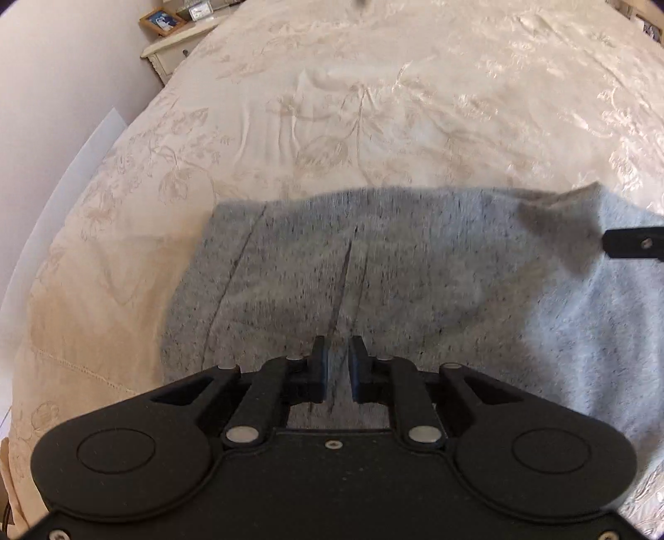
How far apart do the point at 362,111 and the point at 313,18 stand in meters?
0.46

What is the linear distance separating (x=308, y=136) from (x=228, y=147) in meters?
0.09

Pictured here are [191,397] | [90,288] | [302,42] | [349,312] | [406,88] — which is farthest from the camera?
[302,42]

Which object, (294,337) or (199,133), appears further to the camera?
(199,133)

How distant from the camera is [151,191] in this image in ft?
0.93

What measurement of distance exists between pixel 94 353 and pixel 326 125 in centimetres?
31.8

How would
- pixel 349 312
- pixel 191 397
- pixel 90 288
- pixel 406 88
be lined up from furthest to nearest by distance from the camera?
1. pixel 406 88
2. pixel 90 288
3. pixel 349 312
4. pixel 191 397

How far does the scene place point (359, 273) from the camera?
16.1 centimetres

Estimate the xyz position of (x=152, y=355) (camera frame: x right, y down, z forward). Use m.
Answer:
(-0.145, 0.064, 0.206)

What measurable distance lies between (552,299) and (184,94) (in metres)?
0.55

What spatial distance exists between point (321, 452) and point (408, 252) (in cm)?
12.4

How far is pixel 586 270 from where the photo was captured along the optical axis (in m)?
0.13

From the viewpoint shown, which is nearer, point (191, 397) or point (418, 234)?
point (191, 397)

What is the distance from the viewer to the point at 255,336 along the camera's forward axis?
16.4cm

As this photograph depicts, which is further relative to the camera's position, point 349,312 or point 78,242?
point 78,242

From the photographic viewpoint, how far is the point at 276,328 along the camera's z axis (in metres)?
0.16

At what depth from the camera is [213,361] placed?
0.17 metres

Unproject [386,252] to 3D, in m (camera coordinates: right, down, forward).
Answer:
(0.027, -0.012, 0.163)

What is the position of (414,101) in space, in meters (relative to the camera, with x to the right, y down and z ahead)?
(0.086, -0.188, 0.289)

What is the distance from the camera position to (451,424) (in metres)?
0.07

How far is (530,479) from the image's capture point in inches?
1.53

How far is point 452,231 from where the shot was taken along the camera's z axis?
6.34 inches

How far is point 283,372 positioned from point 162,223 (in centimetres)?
24.0
